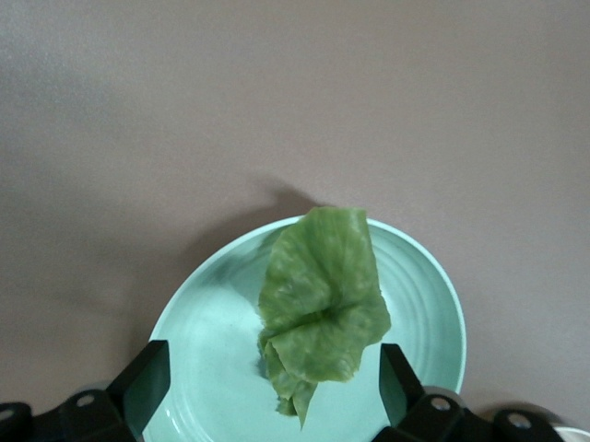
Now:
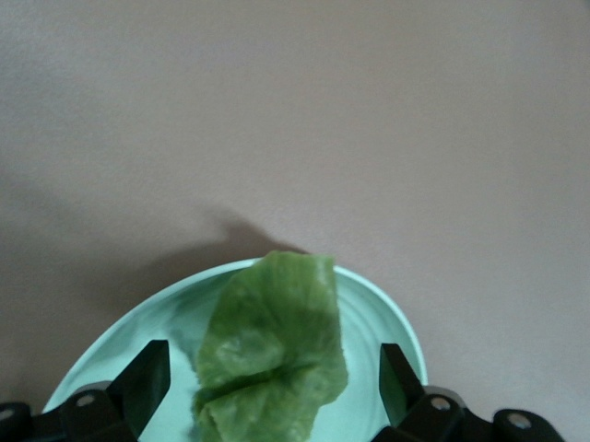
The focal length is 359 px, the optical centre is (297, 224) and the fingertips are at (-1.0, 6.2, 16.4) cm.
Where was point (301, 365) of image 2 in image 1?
[346, 305]
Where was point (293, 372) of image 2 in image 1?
[339, 312]
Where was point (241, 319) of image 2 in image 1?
[292, 267]
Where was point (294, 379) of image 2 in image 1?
[340, 317]
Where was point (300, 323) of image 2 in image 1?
[341, 267]
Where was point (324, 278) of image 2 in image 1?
[357, 227]
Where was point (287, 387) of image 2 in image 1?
[334, 323]
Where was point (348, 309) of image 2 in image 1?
[387, 259]
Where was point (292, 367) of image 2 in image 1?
[338, 308]
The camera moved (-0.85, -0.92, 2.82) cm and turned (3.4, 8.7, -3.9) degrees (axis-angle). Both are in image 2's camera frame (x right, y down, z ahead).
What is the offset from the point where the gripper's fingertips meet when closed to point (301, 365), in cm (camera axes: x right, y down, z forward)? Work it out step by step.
Same point in image 1: (346, 305)
Lens distortion: small
Without the rotation = (346, 305) rotated by (-3.4, -8.7, 3.9) degrees = (285, 328)
Disparity in y = 328 - 365 = -37 px
Pixels from centre = 328 - 224 = 104 px
Depth = (focal length · move down - pixels from centre · move ahead) / disparity = (359 · (-0.92) - 104 · 2.82) / (-37) = (-330.28 - 293.28) / (-37) = -623.56 / (-37) = 16.9 cm
Right of the camera = (x - centre x) · depth / focal length = (301 - 297) · 16.9 / 359 = 0.2 cm
Down from the camera = (y - centre y) · depth / focal length = (365 - 224) · 16.9 / 359 = 6.6 cm
From the fingertips = (right, down, depth) - fingertips = (0.2, 6.6, 16.9) - (-1.0, 6.2, 16.4) = (1.2, 0.4, 0.5) cm
Between the fingers? yes
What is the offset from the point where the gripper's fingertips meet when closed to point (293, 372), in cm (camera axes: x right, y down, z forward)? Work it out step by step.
Same point in image 1: (339, 312)
Lens distortion: small
Without the rotation = (339, 312) rotated by (-3.4, -8.7, 3.9) degrees = (278, 335)
Disparity in y = 335 - 372 = -37 px
Pixels from centre = 335 - 224 = 111 px
Depth = (focal length · move down - pixels from centre · move ahead) / disparity = (359 · (-0.92) - 111 · 2.82) / (-37) = (-330.28 - 313.02) / (-37) = -643.3 / (-37) = 17.4 cm
Right of the camera = (x - centre x) · depth / focal length = (293 - 297) · 17.4 / 359 = -0.2 cm
Down from the camera = (y - centre y) · depth / focal length = (372 - 224) · 17.4 / 359 = 7.2 cm
From the fingertips = (right, down, depth) - fingertips = (-0.2, 7.2, 17.4) - (-1.0, 6.2, 16.4) = (0.8, 1.0, 1.0) cm
Between the fingers? maybe
